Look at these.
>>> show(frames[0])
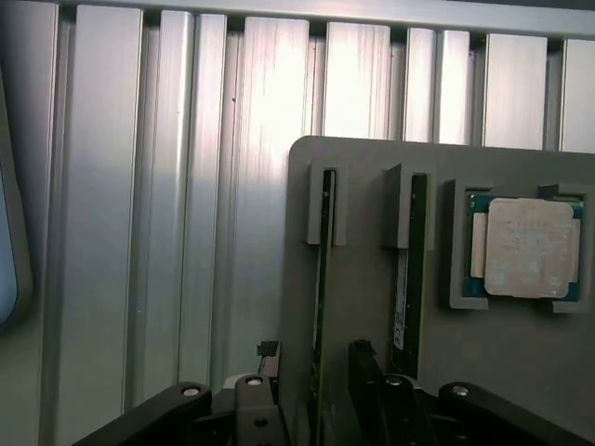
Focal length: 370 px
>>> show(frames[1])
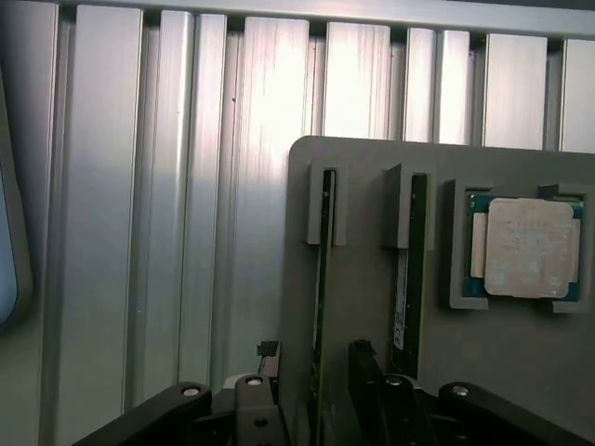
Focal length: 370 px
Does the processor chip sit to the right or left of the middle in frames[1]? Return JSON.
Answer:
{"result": "right"}
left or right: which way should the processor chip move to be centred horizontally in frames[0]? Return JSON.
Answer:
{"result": "left"}
